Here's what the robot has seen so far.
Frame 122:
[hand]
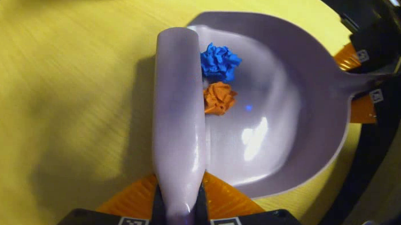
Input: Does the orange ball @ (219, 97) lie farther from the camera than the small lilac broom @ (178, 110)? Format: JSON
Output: {"value": true}
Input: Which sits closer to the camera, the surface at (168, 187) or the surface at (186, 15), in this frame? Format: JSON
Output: {"value": "surface at (168, 187)"}
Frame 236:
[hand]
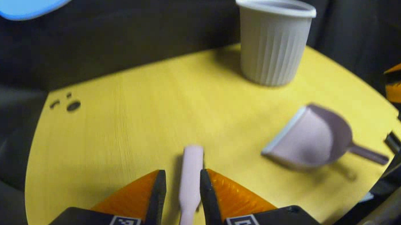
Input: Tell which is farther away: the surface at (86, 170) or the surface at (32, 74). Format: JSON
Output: {"value": "surface at (32, 74)"}
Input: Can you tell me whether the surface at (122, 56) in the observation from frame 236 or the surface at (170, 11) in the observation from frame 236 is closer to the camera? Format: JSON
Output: {"value": "surface at (170, 11) in the observation from frame 236"}
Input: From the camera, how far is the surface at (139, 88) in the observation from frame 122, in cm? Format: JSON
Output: {"value_cm": 19}
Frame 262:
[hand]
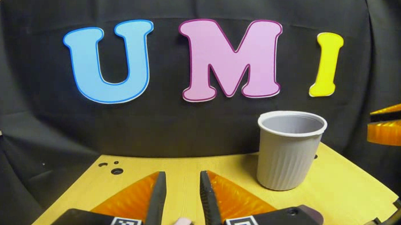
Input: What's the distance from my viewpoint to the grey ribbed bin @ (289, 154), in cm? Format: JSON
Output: {"value_cm": 46}
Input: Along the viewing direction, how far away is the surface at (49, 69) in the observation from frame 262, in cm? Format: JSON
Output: {"value_cm": 52}
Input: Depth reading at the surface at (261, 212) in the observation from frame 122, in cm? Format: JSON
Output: {"value_cm": 9}
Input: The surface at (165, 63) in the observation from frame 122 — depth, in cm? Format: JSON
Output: {"value_cm": 13}
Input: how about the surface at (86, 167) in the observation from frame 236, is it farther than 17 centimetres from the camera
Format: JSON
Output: {"value": true}
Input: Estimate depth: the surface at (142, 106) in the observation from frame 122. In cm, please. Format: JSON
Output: {"value_cm": 19}
